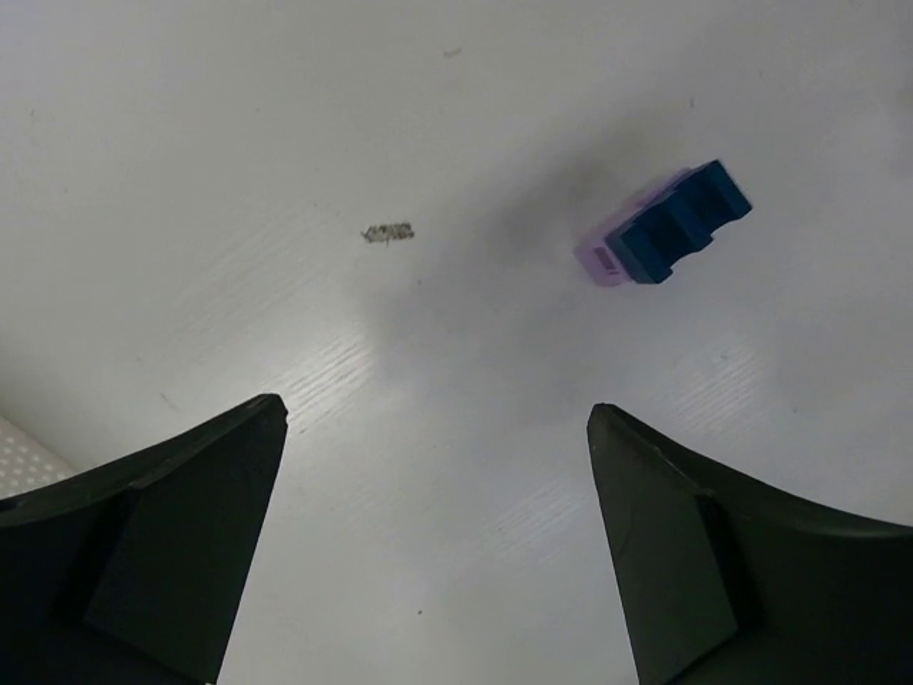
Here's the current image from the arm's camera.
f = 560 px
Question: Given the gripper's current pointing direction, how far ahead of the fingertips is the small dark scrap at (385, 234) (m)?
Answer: 0.191 m.

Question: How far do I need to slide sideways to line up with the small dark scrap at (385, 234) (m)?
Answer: Left by 0.039 m.

